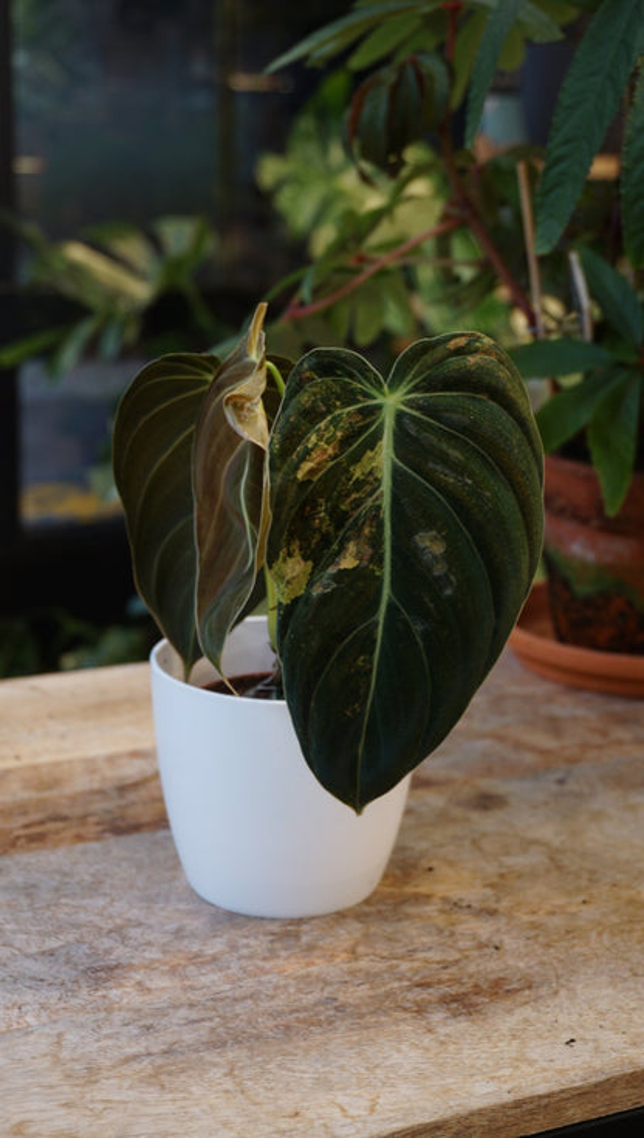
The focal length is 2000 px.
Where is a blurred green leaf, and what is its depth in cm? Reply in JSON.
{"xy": [616, 438], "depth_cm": 118.4}
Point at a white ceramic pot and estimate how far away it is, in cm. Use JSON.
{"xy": [259, 796], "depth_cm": 97.7}
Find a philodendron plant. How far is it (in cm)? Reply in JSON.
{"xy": [338, 528], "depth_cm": 88.8}
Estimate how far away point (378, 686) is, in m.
0.87
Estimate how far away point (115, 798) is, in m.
1.12
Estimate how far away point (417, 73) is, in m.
1.22
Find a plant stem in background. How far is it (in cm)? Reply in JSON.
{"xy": [367, 273], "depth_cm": 129.2}
